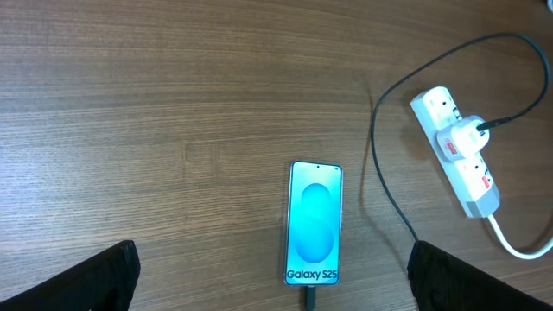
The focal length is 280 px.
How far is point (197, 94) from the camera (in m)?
0.326
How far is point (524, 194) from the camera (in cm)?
48.4
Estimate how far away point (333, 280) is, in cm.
33.7
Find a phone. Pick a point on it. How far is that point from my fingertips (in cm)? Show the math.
Where the fingertips would meet: at (274, 255), depth ≈ 9.5 cm
Phone: at (312, 262), depth ≈ 33.2 cm
Forward = object depth − fingertip depth = 33.2 − 9.5 = 23.7 cm
Right of the fingertips ≈ 4.2 cm
Down from the fingertips ≈ 9.2 cm
Total distance = √(forward² + right² + down²) = √(23.7² + 4.2² + 9.2²) = 25.8 cm
